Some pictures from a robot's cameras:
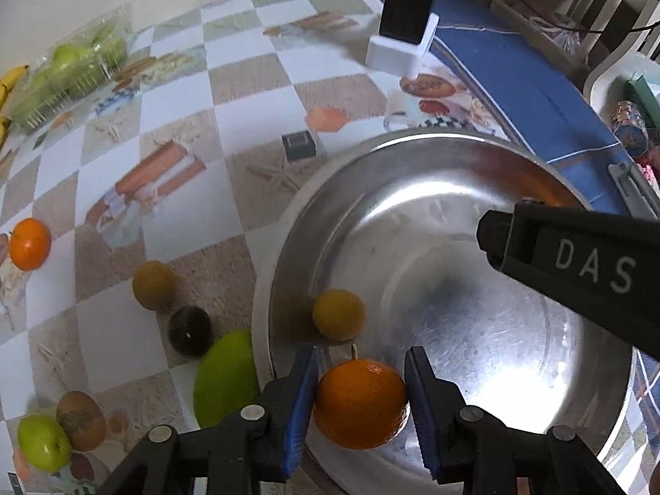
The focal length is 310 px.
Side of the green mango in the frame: left.
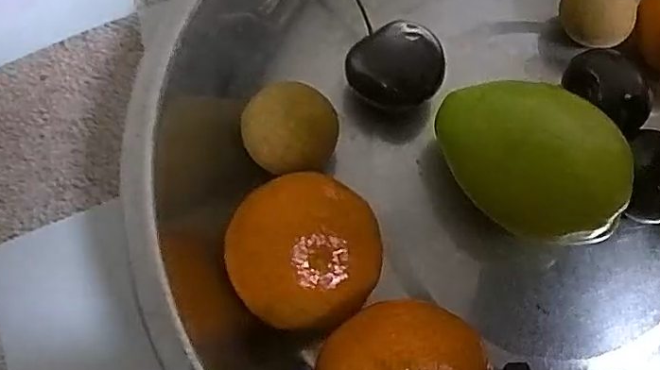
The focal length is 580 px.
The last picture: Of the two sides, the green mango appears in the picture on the right.
